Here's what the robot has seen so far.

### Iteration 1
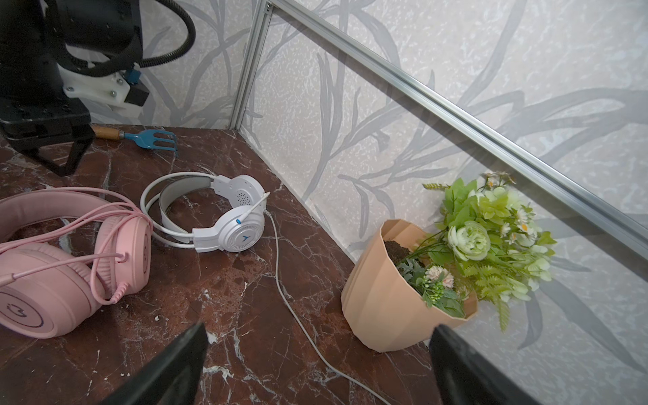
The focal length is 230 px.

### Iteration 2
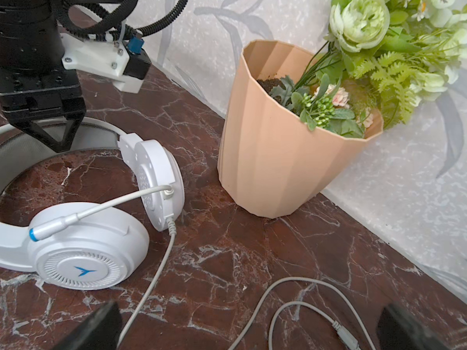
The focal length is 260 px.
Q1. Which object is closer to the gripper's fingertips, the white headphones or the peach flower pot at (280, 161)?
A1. The white headphones

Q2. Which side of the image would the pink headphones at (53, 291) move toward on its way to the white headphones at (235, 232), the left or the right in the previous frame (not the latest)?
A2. Right

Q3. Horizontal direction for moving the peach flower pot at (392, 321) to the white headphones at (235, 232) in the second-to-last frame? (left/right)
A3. Left

